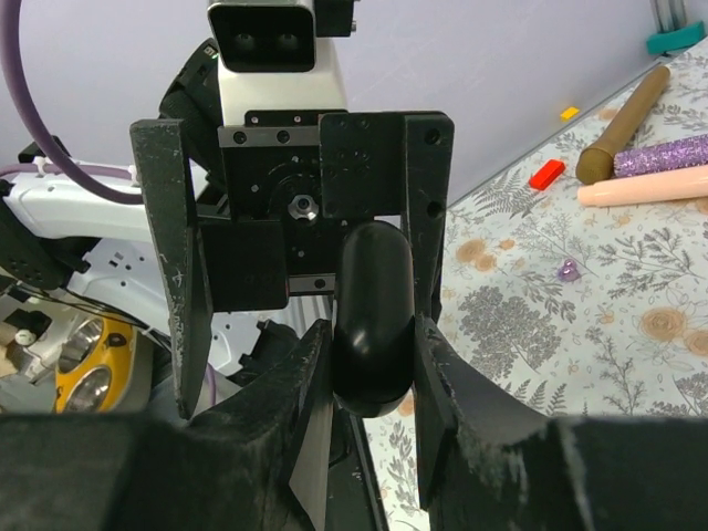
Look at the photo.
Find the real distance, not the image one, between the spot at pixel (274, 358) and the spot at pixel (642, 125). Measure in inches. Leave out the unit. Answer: 23.0
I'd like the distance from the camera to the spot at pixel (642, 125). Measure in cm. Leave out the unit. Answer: 64.4
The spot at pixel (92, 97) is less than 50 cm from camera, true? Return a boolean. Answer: false
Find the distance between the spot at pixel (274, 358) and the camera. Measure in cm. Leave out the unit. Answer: 55.4
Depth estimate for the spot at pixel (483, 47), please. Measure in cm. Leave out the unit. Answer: 73.6
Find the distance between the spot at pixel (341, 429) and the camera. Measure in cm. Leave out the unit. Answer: 58.9
